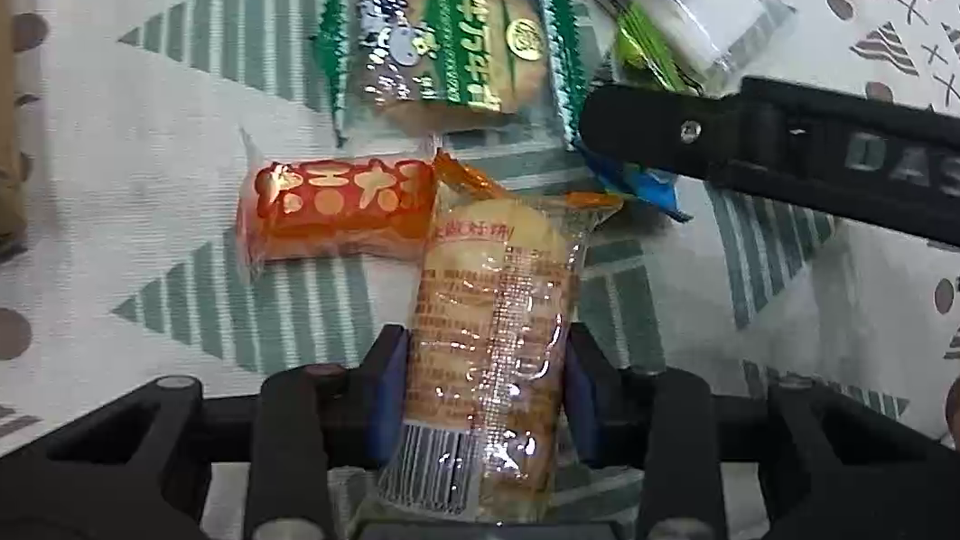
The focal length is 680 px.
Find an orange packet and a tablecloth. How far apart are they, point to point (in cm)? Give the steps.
Orange packet: at (336, 214), depth ≈ 16.6 cm
Tablecloth: at (178, 29), depth ≈ 18.6 cm
Offset in the image plane ≈ 7.8 cm
Depth offset = 18.6 - 16.6 = 2.0 cm
Straight-line distance = √(offset in the image plane² + depth offset²) = √(7.8² + 2.0²) = 8.1 cm
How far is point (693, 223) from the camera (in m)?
0.208
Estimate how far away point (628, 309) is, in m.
0.193
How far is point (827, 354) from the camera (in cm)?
20.4
